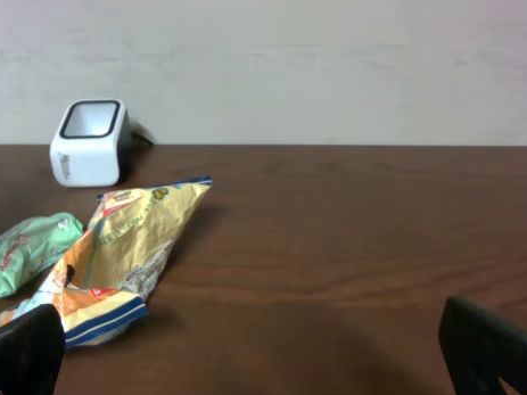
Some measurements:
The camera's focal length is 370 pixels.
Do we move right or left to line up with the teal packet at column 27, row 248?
left
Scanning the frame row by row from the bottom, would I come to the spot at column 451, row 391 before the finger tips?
yes
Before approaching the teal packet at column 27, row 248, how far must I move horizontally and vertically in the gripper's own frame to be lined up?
left: 20.3 cm, then down: 10.8 cm
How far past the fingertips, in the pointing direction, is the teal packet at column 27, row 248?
21.7 cm
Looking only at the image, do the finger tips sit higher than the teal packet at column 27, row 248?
no
